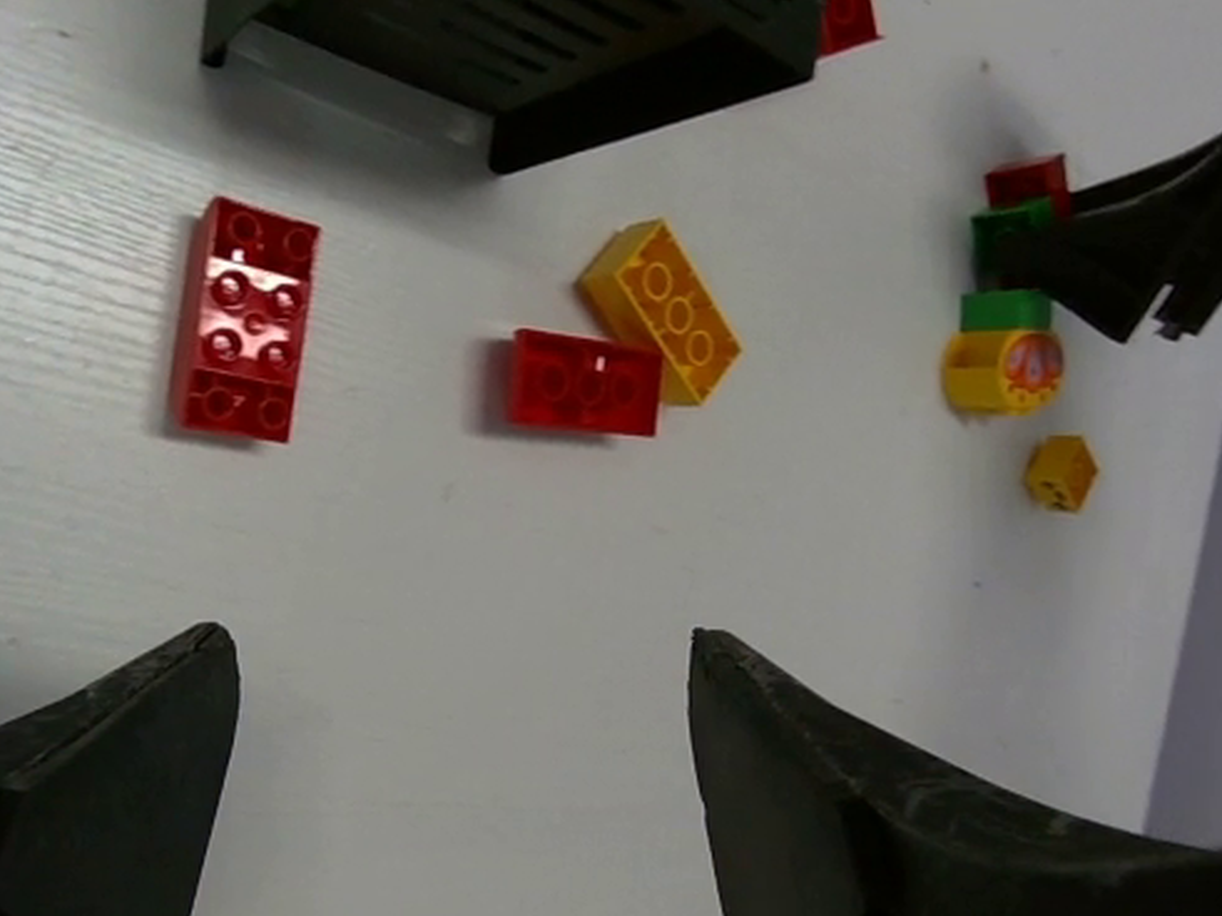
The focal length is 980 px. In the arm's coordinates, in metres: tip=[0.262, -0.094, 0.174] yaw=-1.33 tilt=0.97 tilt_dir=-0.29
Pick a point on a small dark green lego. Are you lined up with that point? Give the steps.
Small dark green lego: at (991, 307)
Where the gripper would land, going straight down: (137, 554)
Error right in the picture ~ 0.413 m
Error up in the picture ~ 0.102 m
Picture right, in the arm's axes = (cos(yaw), sin(yaw)) = (cos(-1.33), sin(-1.33)) = (0.238, -0.971)
Picture up, in the arm's axes = (-sin(yaw), cos(yaw)) = (0.971, 0.238)
Move = error right * picture right + error up * picture up = 0.413 * (0.238, -0.971) + 0.102 * (0.971, 0.238) = (0.197, -0.377) m
Target = tip + move = (0.262, -0.094) + (0.197, -0.377) = (0.459, -0.471) m
Length of the move = sqrt(0.197**2 + (-0.377)**2) = 0.425 m
Lined up (within 0.02 m)? 0.425 >= 0.02, so no
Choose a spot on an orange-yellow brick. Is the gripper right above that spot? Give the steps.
Orange-yellow brick: at (643, 287)
Where the gripper would land, going straight down: (137, 554)
Error right in the picture ~ 0.171 m
Error up in the picture ~ 0.088 m
Picture right, in the arm's axes = (cos(yaw), sin(yaw)) = (cos(-1.33), sin(-1.33)) = (0.238, -0.971)
Picture up, in the arm's axes = (-sin(yaw), cos(yaw)) = (0.971, 0.238)
Move = error right * picture right + error up * picture up = 0.171 * (0.238, -0.971) + 0.088 * (0.971, 0.238) = (0.126, -0.145) m
Target = tip + move = (0.262, -0.094) + (0.126, -0.145) = (0.388, -0.239) m
Length of the move = sqrt(0.126**2 + (-0.145)**2) = 0.192 m
Lined up (within 0.02 m)? 0.192 >= 0.02, so no
